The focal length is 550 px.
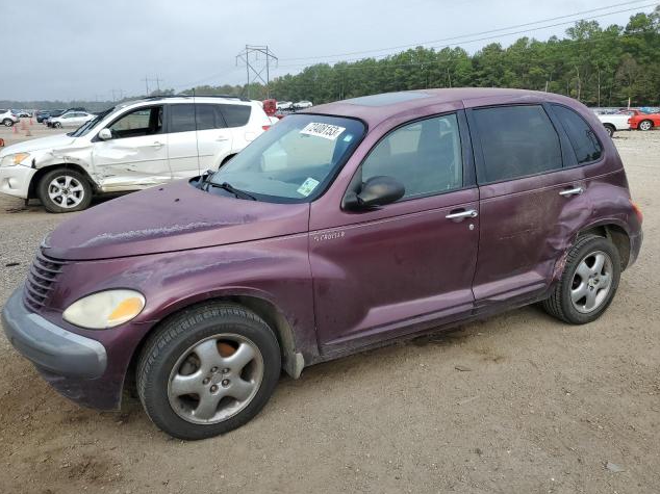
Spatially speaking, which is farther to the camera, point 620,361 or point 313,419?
point 620,361

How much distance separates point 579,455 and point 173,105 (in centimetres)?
793

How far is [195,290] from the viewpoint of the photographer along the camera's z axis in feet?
8.83

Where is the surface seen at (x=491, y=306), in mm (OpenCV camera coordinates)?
(1082, 397, 3660)

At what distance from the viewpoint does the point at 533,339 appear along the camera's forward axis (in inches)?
158

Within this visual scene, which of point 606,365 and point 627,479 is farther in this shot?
point 606,365

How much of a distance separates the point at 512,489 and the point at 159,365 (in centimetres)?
176

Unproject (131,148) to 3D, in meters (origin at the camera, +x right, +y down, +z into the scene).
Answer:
(-3.13, -1.56, 8.62)

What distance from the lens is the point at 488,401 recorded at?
127 inches

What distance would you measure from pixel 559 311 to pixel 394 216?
1.77 m

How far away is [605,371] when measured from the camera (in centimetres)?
353

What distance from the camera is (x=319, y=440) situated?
114 inches

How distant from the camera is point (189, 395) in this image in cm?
288

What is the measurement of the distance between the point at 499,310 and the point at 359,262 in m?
1.21

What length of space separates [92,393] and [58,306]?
0.46 metres

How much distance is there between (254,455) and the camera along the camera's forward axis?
279 cm

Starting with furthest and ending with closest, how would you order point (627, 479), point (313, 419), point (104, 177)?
point (104, 177), point (313, 419), point (627, 479)

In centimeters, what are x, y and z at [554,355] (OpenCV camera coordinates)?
(154, 75, 377)

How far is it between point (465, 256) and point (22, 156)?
24.9 ft

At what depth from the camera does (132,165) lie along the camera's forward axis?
868 centimetres

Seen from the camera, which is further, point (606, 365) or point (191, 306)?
point (606, 365)

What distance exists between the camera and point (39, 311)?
2807 millimetres

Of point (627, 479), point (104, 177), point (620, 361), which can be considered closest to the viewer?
point (627, 479)
